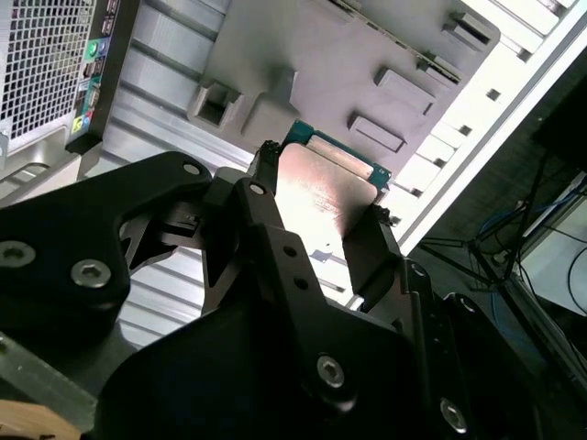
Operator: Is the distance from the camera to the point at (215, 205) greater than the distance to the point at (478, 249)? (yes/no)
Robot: no
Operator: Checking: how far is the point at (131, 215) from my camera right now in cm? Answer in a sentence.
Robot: The range from the camera to the point at (131, 215) is 8.2 cm.
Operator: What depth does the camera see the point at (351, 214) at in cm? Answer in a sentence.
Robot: In camera coordinates, the point at (351, 214) has a depth of 15.1 cm.
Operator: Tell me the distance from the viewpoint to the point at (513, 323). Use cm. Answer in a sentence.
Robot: The distance from the camera to the point at (513, 323) is 163.8 cm.
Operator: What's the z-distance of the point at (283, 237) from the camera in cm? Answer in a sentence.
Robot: In camera coordinates, the point at (283, 237) has a depth of 8.9 cm.
